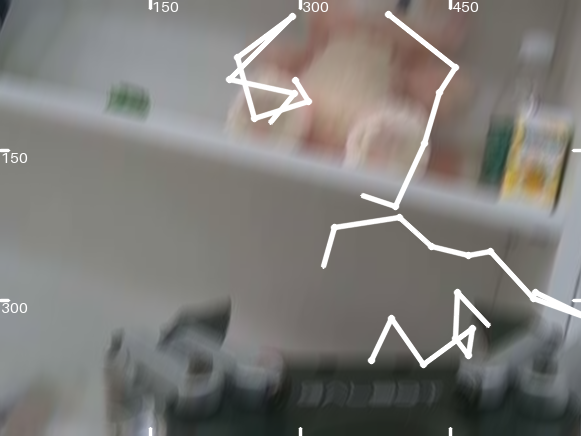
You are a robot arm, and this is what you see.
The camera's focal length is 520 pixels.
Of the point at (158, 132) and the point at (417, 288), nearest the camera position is the point at (158, 132).
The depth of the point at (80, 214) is 735 millimetres.
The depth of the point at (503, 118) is 489 millimetres.
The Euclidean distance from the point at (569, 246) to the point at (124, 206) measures 558 millimetres.
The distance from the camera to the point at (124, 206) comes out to 718 millimetres.
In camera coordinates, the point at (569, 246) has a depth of 362 millimetres.
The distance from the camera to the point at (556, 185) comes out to 394 millimetres.
